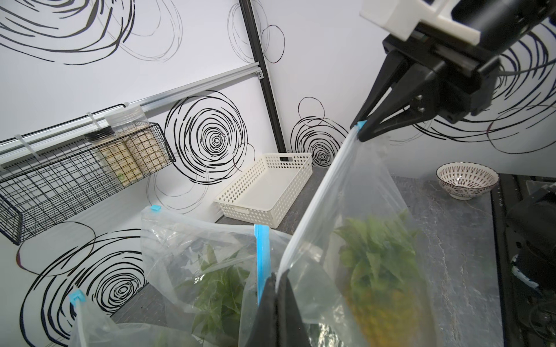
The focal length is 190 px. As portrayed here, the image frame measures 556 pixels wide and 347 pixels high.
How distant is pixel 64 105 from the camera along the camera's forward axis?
42.1 centimetres

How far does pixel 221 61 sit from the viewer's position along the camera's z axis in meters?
0.70

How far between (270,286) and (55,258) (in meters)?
0.64

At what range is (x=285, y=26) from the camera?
697mm

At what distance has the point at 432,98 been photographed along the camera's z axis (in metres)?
0.18

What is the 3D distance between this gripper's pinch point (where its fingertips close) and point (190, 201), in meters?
0.66

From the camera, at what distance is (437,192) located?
1.788ft

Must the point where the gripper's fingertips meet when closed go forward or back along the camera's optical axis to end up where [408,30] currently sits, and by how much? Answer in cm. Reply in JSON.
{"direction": "forward", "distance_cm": 3.9}

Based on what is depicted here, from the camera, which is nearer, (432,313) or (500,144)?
(432,313)

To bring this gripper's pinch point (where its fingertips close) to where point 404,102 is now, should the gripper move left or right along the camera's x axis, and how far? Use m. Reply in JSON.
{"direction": "right", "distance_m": 0.121}

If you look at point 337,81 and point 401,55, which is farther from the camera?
point 337,81

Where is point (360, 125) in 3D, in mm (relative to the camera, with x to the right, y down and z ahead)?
(94, -52, 216)

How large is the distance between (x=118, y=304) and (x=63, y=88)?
532 mm

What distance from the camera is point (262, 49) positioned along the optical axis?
2.615 ft

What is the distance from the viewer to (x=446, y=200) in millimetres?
512

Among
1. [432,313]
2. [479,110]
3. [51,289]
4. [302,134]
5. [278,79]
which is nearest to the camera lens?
[479,110]

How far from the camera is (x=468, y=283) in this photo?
35.2 centimetres

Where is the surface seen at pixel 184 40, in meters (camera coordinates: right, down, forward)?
(-0.282, -0.390, 0.597)

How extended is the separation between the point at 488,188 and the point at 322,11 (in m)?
0.63

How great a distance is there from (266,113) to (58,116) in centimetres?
66.1

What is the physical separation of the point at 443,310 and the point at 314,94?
2.218ft

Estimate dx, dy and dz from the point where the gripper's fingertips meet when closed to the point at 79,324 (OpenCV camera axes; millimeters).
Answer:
(-183, 80, 85)

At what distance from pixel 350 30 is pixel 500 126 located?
1.503ft

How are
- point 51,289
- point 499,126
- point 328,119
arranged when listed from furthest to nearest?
1. point 328,119
2. point 499,126
3. point 51,289

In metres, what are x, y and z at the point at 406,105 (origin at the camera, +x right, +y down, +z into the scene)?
(0.127, -0.065, 0.190)

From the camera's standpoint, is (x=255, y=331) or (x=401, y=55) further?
(x=401, y=55)
